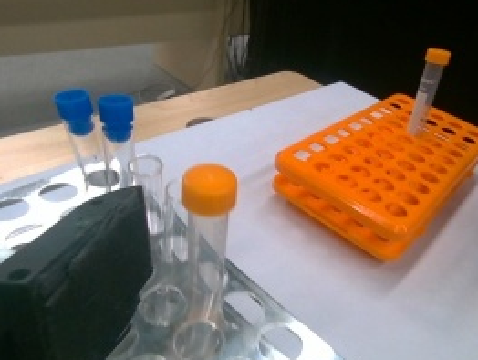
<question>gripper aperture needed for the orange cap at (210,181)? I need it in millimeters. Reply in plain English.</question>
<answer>About 19 millimetres.</answer>
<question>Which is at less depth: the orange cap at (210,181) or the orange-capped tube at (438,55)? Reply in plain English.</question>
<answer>The orange cap is nearer the lens.</answer>
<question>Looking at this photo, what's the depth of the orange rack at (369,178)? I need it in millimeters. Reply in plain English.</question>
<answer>Its depth is about 324 millimetres.</answer>
